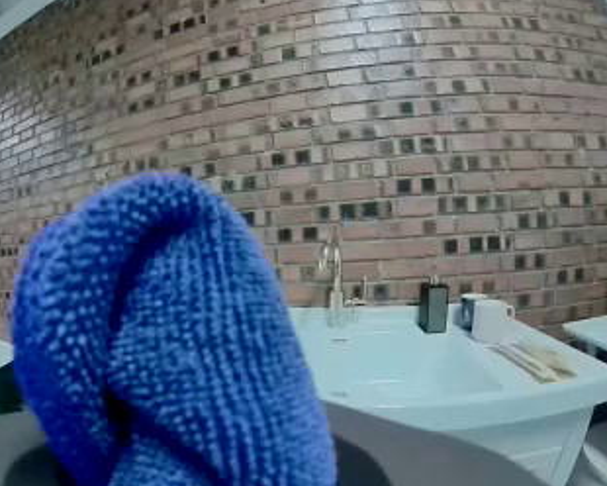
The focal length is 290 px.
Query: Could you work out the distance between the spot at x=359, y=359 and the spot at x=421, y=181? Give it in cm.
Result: Best guess: 56.1 cm.
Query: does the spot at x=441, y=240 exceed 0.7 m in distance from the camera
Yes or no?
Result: yes
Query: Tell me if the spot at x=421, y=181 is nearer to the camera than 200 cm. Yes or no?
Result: yes
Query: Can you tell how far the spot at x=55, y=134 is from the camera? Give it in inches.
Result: I'd estimate 38.7 in.
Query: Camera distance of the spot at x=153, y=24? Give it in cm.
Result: Around 93.6 cm.
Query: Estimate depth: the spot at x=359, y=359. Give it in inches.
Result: Approximately 25.4 in.
